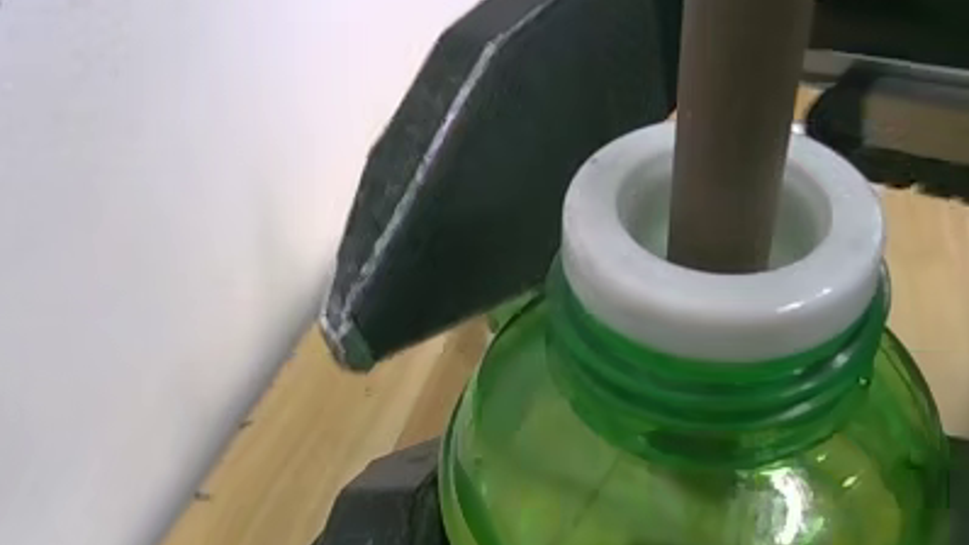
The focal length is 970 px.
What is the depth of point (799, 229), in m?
0.065
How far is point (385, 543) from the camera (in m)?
0.070
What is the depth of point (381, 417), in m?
0.346
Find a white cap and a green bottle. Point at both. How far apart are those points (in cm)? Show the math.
White cap: at (682, 312), depth ≈ 5.7 cm
Green bottle: at (692, 463), depth ≈ 6.4 cm
Difference across the image ≈ 1.0 cm
Depth difference = 6.4 - 5.7 = 0.7 cm
Distance = √(difference across the image² + depth difference²) = √(1.0² + 0.7²) = 1.2 cm
